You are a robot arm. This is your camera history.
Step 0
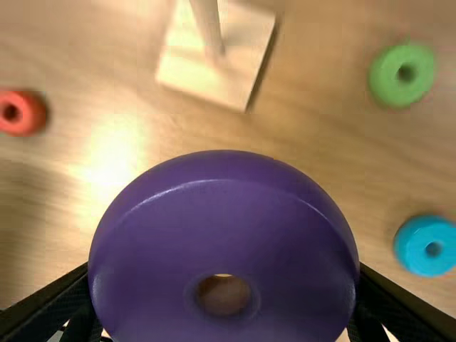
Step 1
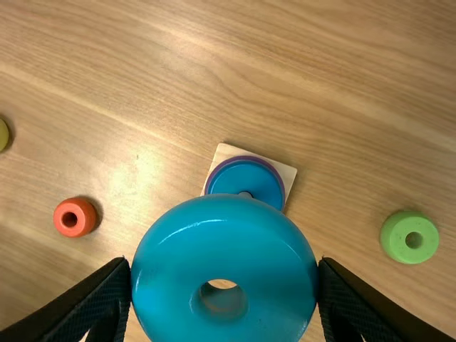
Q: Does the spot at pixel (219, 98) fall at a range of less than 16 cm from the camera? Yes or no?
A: no
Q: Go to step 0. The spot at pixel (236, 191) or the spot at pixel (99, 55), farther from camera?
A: the spot at pixel (99, 55)
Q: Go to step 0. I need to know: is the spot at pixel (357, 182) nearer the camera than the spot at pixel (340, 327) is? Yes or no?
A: no
